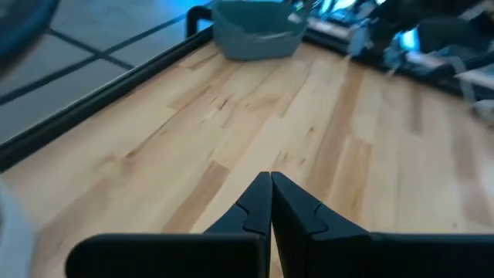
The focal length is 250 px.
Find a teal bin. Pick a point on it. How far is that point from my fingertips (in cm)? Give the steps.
Where the fingertips would meet: at (271, 185), depth ≈ 11.0 cm
Teal bin: at (241, 31), depth ≈ 48.7 cm
Forward = object depth - fingertip depth = 48.7 - 11.0 = 37.7 cm
Right of the fingertips ≈ -2.5 cm
Down from the fingertips ≈ -23.4 cm
Distance = √(forward² + right² + down²) = √(37.7² + (-2.5)² + (-23.4)²) = 44.4 cm
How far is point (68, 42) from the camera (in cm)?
207.5
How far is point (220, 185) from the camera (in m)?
0.326
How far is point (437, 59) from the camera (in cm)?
62.4
